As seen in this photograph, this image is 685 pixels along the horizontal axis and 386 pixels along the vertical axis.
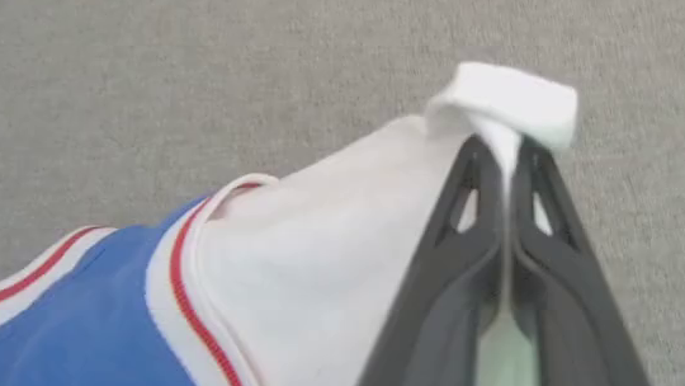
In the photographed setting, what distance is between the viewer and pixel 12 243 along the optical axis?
0.288 m

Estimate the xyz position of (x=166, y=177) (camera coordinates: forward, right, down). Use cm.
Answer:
(28.0, -7.0, -0.8)

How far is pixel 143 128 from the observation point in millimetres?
293

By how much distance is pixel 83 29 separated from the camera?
33.1 centimetres

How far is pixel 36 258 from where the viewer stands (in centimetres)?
28.2

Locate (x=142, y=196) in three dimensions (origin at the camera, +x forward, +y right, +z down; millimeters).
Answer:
(280, -79, 0)

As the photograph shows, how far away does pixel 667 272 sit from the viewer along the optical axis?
212 mm

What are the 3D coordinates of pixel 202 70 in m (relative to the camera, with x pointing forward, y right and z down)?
(0.300, -0.062, -0.056)

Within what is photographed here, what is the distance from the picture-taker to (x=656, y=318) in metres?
0.208

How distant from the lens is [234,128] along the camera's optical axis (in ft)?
0.924

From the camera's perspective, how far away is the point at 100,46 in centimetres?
32.3

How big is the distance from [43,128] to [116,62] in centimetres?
4.1

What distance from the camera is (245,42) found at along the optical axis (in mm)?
301
